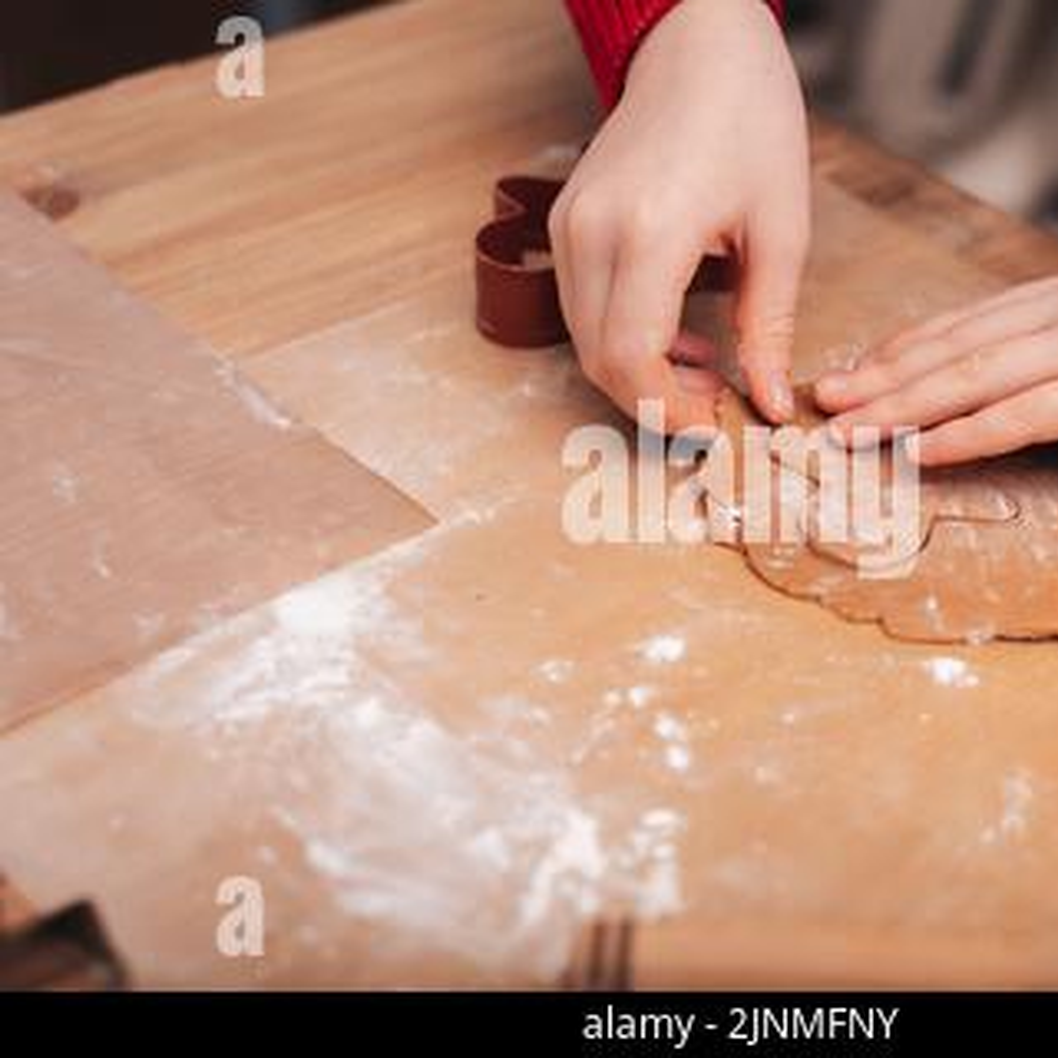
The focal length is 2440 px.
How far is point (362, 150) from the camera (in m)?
0.897
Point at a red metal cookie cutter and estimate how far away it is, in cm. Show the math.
Position in the image: (533, 272)
Opposite edges: (474, 262), (732, 282)
Apparent span = √((732 − 474)² + (282 − 262)²) = 259 px
Physical span ≈ 8.5 cm
Depth = focal length × physical span ÷ apparent span = 2440 × 8.5 ÷ 259 = 80.1 cm
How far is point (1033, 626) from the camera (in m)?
0.711
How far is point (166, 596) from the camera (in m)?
0.701
